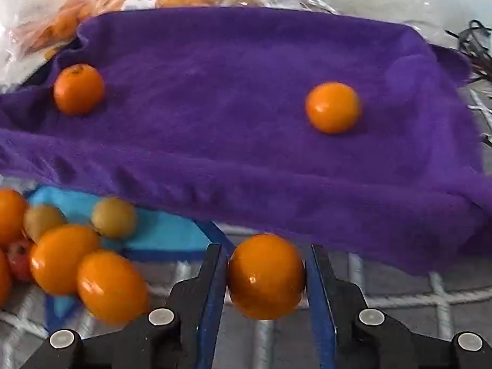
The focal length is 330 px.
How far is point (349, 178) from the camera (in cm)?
18.5
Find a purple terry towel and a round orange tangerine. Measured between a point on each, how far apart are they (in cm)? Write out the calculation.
Purple terry towel: at (201, 128), depth ~ 21.8 cm
Round orange tangerine: at (332, 106), depth ~ 19.6 cm
Gap across the image ~ 8.5 cm
Depth gap = 21.8 - 19.6 = 2.2 cm
Distance = sqrt(gap across the image**2 + depth gap**2) = sqrt(8.5**2 + 2.2**2) = 8.8 cm
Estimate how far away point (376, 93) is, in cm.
24.4
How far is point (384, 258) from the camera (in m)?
0.15
